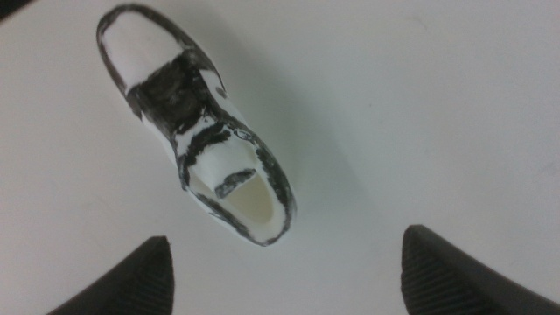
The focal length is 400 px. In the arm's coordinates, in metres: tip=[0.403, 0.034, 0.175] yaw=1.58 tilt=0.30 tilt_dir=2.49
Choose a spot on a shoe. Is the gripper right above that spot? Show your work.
Shoe: pixel (197, 131)
Going straight down, the gripper lands at: (256, 195)
Offset right in the image ≈ -0.029 m
Offset up in the image ≈ 0.035 m
Image right, in the arm's axes = (cos(yaw), sin(yaw)) = (cos(1.58), sin(1.58)) = (-0.009, 1.000)
Image up, in the arm's axes = (-sin(yaw), cos(yaw)) = (-1.000, -0.009)
Move = offset right * image right + offset up * image up = -0.029 * (-0.009, 1.000) + 0.035 * (-1.000, -0.009) = (-0.035, -0.029) m
Target = tip + move = (0.403, 0.034) + (-0.035, -0.029) = (0.368, 0.005) m
Length of the move = sqrt((-0.035)^2 + (-0.029)^2) = 0.045 m
Lined up (within 0.02 m)? 0.045 >= 0.02, so no
